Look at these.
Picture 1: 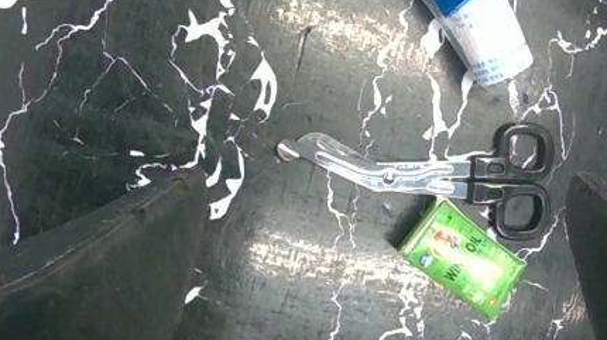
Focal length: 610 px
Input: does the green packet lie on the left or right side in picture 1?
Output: Right
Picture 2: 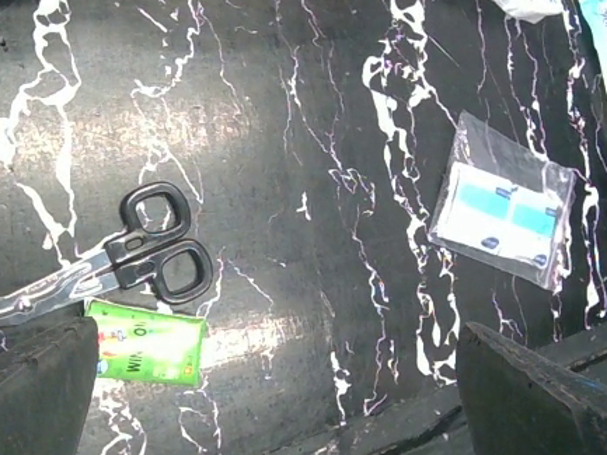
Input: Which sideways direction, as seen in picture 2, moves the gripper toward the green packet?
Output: Left
